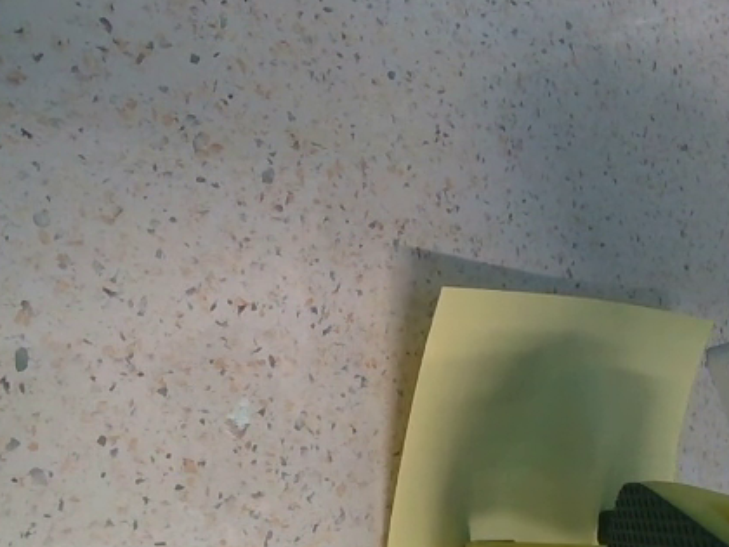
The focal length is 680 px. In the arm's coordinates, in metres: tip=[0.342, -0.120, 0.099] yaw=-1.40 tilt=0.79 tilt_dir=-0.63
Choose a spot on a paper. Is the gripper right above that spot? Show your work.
Paper: pixel (551, 398)
Spot straight below the gripper: (75, 415)
Offset right in the image: about 0.192 m
Offset up in the image: about -0.013 m (measured in the arm's xy plane; from this camera angle, the point appears above the landing spot)
Image right, in the arm's axes = (cos(yaw), sin(yaw)) = (cos(-1.40), sin(-1.40)) = (0.170, -0.985)
Image up, in the arm's axes = (-sin(yaw), cos(yaw)) = (0.985, 0.170)
Move = offset right * image right + offset up * image up = 0.192 * (0.170, -0.985) + (-0.013) * (0.985, 0.170) = (0.020, -0.191) m
New position = tip + move = (0.342, -0.120) + (0.020, -0.191) = (0.362, -0.311) m
Distance to move = sqrt(0.020^2 + (-0.191)^2) = 0.192 m
Lined up (within 0.02 m)? 0.192 >= 0.02, so no
